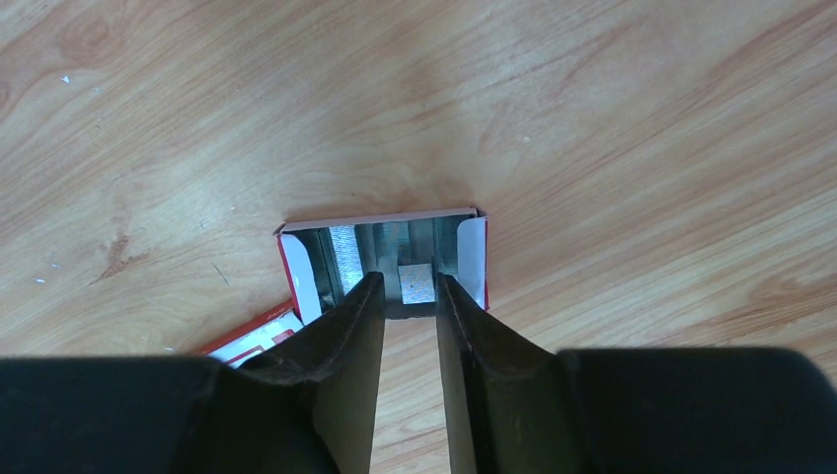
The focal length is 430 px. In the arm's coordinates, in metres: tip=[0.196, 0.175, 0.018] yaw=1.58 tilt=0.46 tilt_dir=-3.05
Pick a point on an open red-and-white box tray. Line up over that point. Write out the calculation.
Open red-and-white box tray: at (375, 218)
Spot straight below the gripper: (399, 276)
Offset right in the picture ≈ -0.008 m
Offset up in the picture ≈ 0.022 m
Picture right, in the arm's axes = (cos(yaw), sin(yaw)) = (cos(1.58), sin(1.58)) = (-0.009, 1.000)
Picture up, in the arm's axes = (-sin(yaw), cos(yaw)) = (-1.000, -0.009)
Move = offset right × picture right + offset up × picture up = -0.008 × (-0.009, 1.000) + 0.022 × (-1.000, -0.009) = (-0.022, -0.008) m
Target = tip + move = (0.196, 0.175) + (-0.022, -0.008) = (0.174, 0.167) m
Distance to move = √((-0.022)² + (-0.008)²) = 0.023 m
Lined up to begin with (within 0.02 m)? 0.023 ≥ 0.02, so no
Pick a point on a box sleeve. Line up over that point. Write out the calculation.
Box sleeve: at (252, 341)
Spot straight below the gripper: (399, 276)
Offset right in the picture ≈ -0.055 m
Offset up in the picture ≈ -0.024 m
Picture right, in the arm's axes = (cos(yaw), sin(yaw)) = (cos(1.58), sin(1.58)) = (-0.009, 1.000)
Picture up, in the arm's axes = (-sin(yaw), cos(yaw)) = (-1.000, -0.009)
Move = offset right × picture right + offset up × picture up = -0.055 × (-0.009, 1.000) + (-0.024) × (-1.000, -0.009) = (0.024, -0.055) m
Target = tip + move = (0.196, 0.175) + (0.024, -0.055) = (0.220, 0.120) m
Distance to move = √(0.024² + (-0.055)²) = 0.060 m
Lined up to begin with (within 0.02 m)? 0.060 ≥ 0.02, so no
